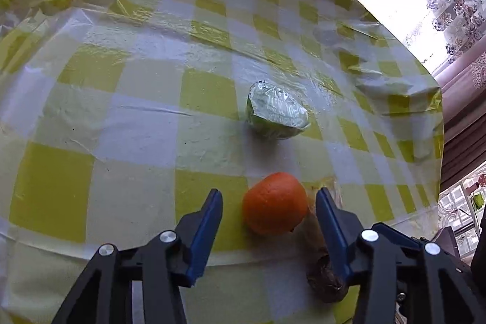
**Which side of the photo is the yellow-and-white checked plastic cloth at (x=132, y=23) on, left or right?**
left

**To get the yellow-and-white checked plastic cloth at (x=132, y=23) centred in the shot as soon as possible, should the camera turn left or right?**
left

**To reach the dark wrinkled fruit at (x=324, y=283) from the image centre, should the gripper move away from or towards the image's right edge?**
towards

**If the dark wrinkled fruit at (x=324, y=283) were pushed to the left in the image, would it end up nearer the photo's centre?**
yes

